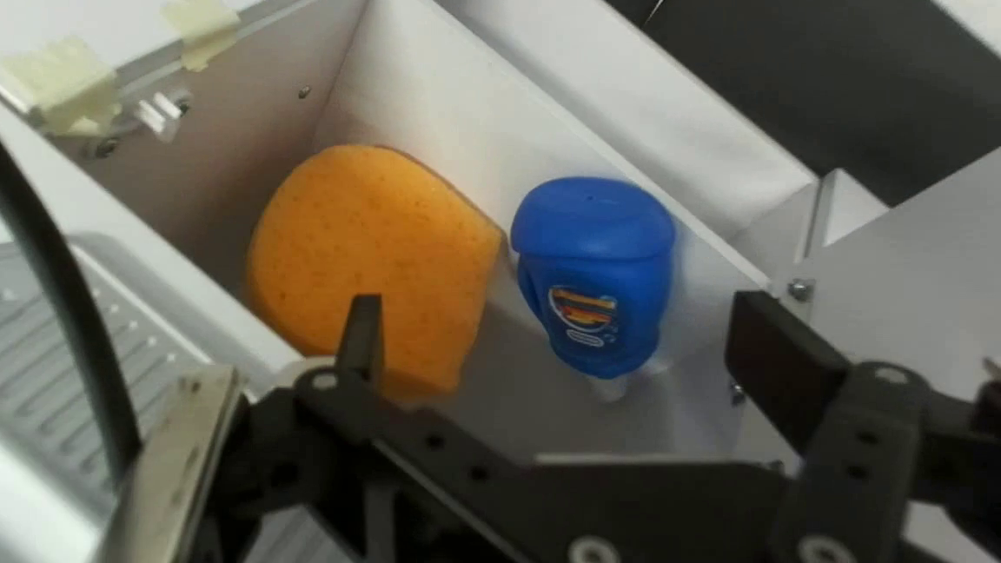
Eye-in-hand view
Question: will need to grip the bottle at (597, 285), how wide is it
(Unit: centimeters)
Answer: 6.9 cm.

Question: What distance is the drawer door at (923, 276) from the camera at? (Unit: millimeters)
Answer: 199 mm.

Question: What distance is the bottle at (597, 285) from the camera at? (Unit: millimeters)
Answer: 262 mm.

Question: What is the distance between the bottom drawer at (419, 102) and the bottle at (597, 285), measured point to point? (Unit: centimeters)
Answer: 13.4 cm.

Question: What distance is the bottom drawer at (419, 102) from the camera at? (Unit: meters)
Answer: 0.326 m.

